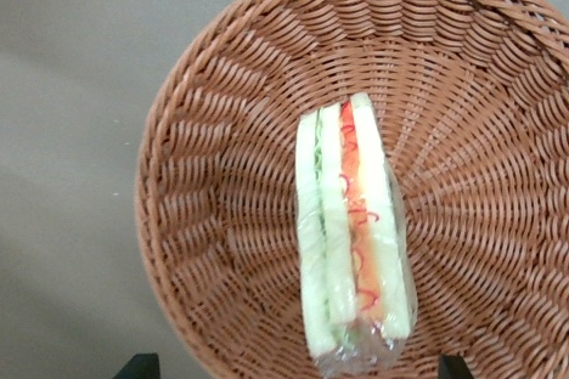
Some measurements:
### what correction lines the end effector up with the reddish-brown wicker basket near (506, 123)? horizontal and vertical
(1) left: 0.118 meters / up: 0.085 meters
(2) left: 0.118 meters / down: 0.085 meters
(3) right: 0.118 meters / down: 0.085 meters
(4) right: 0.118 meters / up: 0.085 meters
(4)

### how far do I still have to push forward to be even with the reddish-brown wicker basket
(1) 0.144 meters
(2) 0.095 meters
(1)

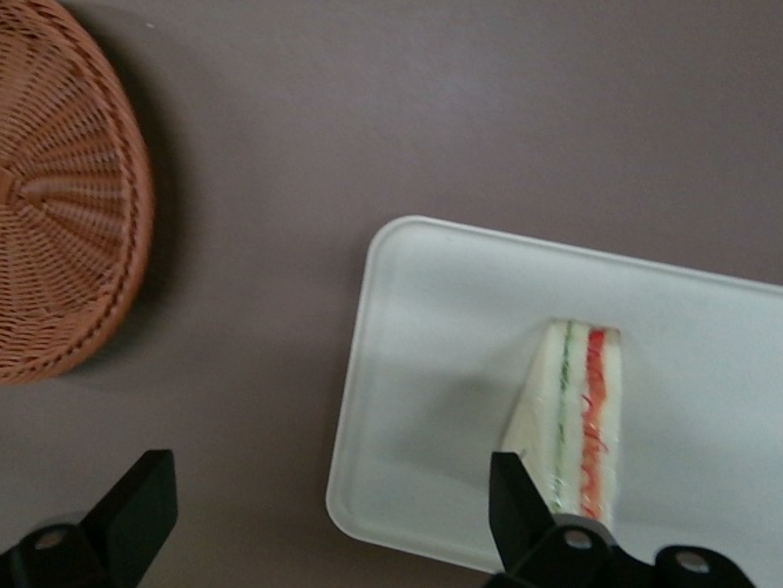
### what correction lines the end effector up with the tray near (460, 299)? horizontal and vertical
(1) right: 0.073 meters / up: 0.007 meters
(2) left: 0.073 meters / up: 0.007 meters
(1)

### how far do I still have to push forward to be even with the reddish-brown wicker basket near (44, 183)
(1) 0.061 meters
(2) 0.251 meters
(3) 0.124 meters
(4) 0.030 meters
(2)

